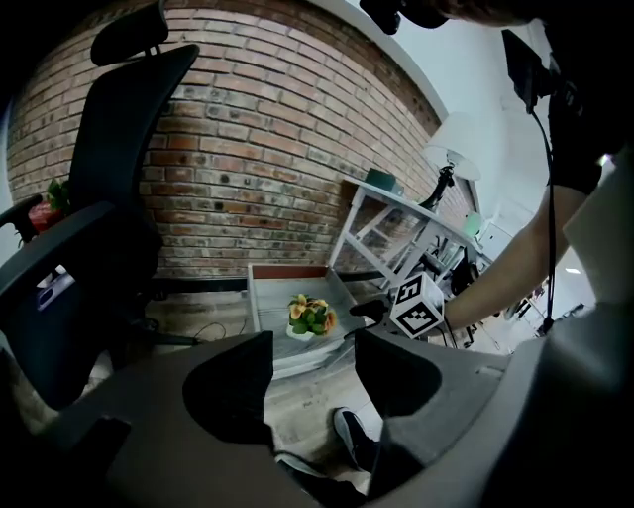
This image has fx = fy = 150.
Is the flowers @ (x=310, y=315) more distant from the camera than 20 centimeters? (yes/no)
Yes
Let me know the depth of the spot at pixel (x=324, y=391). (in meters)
0.54 meters
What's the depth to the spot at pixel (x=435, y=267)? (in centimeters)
120 centimeters
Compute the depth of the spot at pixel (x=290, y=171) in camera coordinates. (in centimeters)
59 centimeters
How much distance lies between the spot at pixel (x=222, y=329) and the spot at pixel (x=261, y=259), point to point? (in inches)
16 inches
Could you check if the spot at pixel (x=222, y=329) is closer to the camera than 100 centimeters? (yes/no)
Yes
